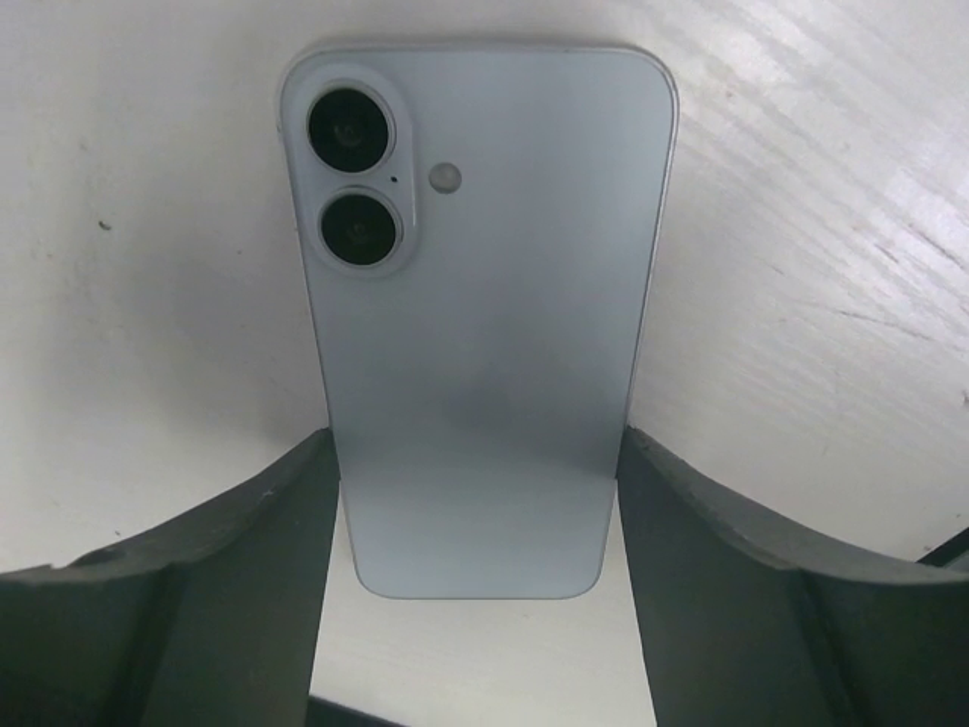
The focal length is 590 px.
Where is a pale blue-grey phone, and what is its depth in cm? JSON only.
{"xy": [479, 185], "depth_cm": 10.9}
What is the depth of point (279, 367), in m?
0.140
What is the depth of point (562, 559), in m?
0.163
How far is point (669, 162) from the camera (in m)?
0.110
